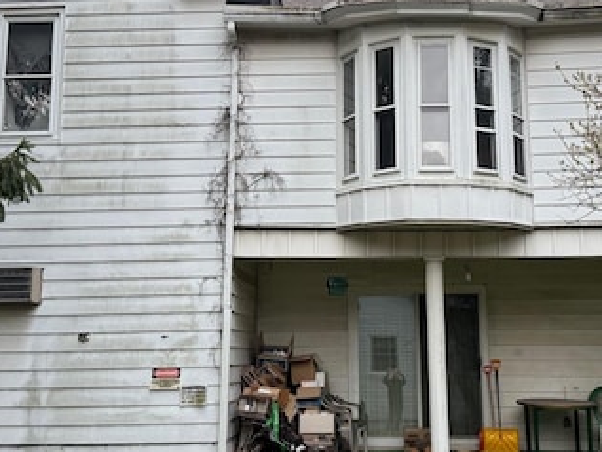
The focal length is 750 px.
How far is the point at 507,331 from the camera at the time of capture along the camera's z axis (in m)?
10.6

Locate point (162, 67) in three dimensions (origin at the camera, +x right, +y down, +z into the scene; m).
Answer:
(-1.73, -2.00, 9.46)

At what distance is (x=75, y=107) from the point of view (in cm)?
945

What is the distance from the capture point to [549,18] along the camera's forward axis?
9.05m

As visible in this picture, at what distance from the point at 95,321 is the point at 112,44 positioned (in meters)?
3.46

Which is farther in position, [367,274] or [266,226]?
[367,274]

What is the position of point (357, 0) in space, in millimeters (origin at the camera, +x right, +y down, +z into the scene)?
(694, -2719, 8898)

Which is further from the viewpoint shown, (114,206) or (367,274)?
(367,274)

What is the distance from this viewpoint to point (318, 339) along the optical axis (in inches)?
430

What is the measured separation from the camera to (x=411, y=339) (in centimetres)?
1090

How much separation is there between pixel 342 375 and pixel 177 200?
3.60 metres

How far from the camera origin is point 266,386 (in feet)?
31.8

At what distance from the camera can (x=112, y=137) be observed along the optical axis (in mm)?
9374

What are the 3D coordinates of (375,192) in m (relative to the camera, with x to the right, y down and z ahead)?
(0.88, -0.40, 8.77)

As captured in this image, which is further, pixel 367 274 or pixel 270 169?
pixel 367 274

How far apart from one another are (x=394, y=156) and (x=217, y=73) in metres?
2.47

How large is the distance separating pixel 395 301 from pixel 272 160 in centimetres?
311

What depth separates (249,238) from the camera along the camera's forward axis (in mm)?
9180

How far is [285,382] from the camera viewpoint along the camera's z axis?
10118mm

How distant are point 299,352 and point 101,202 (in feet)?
11.7

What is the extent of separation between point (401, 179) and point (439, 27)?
1924 millimetres
